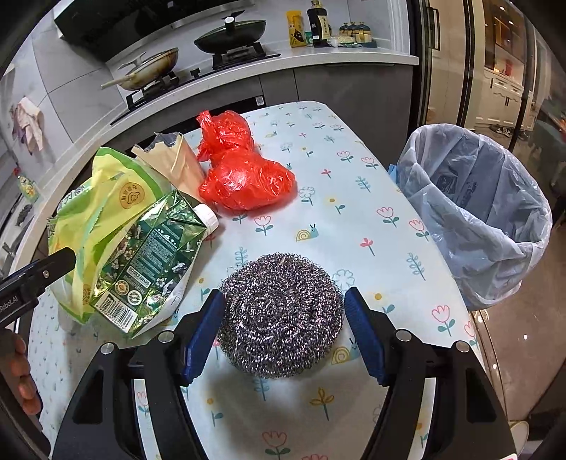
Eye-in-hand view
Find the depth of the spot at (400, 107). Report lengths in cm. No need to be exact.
72 centimeters
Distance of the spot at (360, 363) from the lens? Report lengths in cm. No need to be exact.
11 centimeters
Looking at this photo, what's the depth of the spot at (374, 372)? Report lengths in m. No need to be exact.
0.07 meters
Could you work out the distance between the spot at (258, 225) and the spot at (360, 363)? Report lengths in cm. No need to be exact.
14 centimeters
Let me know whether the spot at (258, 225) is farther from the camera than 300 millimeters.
No
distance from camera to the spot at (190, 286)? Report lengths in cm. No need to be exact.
17 centimeters
